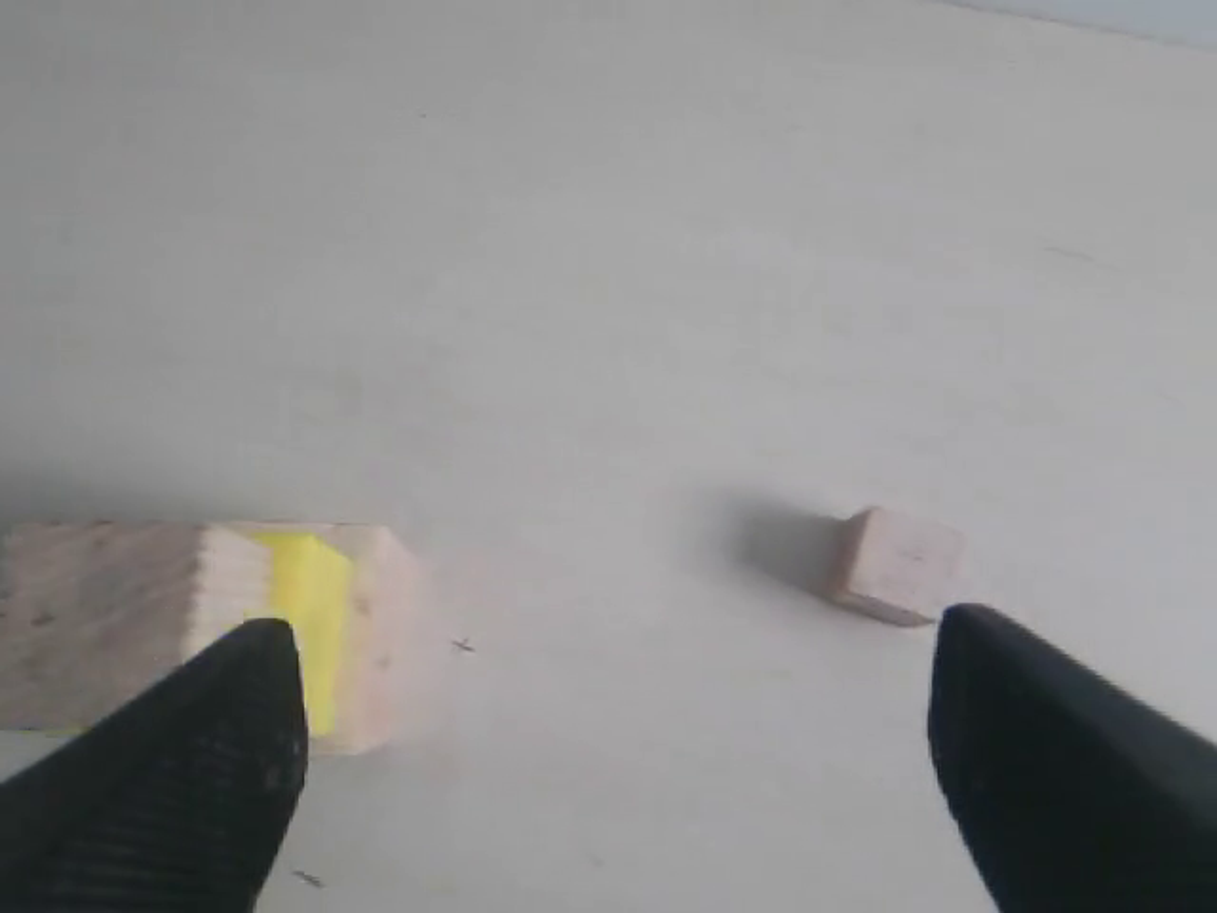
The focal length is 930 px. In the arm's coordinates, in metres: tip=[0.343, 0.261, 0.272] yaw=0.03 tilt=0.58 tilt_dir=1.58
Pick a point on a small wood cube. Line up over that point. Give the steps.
Small wood cube: at (898, 562)
Spot straight below the gripper: (585, 649)
Offset right in the image ≈ 0.127 m
Offset up in the image ≈ 0.037 m
Image right, in the arm's axes = (cos(yaw), sin(yaw)) = (cos(0.03), sin(0.03)) = (1.000, 0.030)
Image up, in the arm's axes = (-sin(yaw), cos(yaw)) = (-0.030, 1.000)
Move = offset right × image right + offset up × image up = 0.127 × (1.000, 0.030) + 0.037 × (-0.030, 1.000) = (0.126, 0.041) m
Target = tip + move = (0.343, 0.261) + (0.126, 0.041) = (0.469, 0.302) m
Length of the move = √(0.126² + 0.041²) = 0.133 m
Lined up before the move (within 0.02 m)? 0.133 ≥ 0.02, so no
